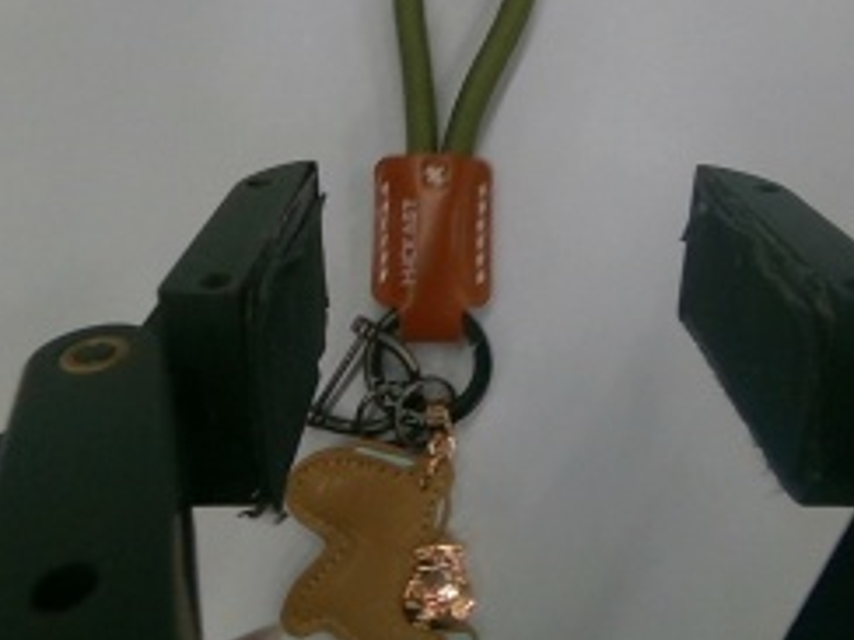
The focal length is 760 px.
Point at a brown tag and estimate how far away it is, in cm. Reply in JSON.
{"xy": [428, 260], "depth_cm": 15.9}
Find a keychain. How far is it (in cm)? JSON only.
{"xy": [383, 592], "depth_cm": 16.0}
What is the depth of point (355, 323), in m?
0.162
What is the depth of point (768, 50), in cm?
18.2
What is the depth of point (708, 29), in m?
0.181
